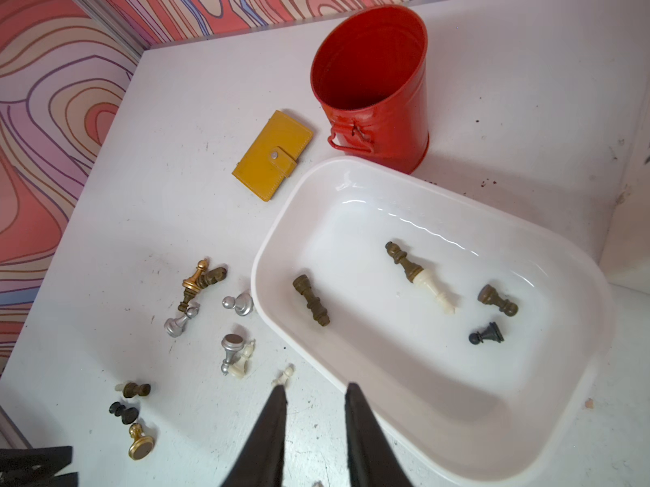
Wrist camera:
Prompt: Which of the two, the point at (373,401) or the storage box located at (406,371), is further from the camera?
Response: Probably the storage box located at (406,371).

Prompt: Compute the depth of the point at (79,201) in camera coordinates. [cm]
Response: 54.0 centimetres, roughly.

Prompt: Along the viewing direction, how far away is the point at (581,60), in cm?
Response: I'd estimate 27.3 centimetres.

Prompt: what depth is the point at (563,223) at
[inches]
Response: It's about 9.6 inches away.

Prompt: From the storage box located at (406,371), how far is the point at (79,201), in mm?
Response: Close to 669 millimetres.

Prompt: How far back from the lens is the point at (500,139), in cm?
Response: Approximately 28.1 centimetres.

